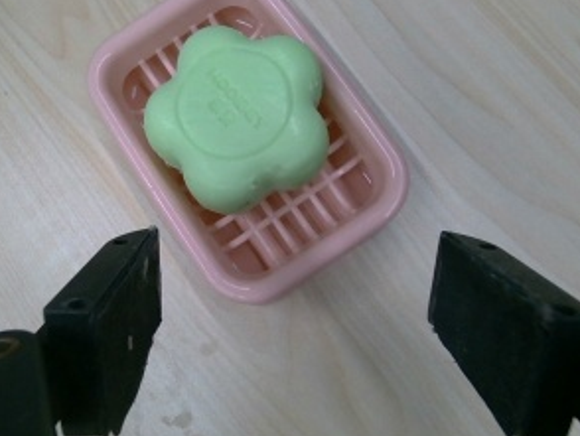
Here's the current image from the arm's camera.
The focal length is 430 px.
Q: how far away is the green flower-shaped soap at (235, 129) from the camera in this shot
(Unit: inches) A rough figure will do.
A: 6 inches
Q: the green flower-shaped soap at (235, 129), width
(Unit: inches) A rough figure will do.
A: 2 inches
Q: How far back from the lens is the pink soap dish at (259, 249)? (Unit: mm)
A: 173 millimetres
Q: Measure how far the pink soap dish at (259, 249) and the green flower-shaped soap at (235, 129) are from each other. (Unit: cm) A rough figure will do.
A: 5 centimetres
